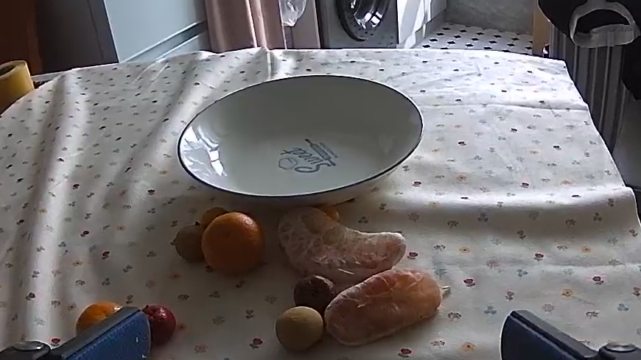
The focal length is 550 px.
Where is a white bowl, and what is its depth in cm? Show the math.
Location: (313, 138)
Endpoints: (180, 139), (420, 139)
Size in the image = 420 - 180 = 240 px
Physical size ≈ 20.8 cm
Distance from the camera = focal length · physical size / size in the image = 550 · 20.8 / 240 = 47.7 cm
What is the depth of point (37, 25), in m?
1.266
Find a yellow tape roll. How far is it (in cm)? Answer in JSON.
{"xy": [2, 85], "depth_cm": 66.9}
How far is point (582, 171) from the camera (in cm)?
43.7
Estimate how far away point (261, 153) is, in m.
0.497
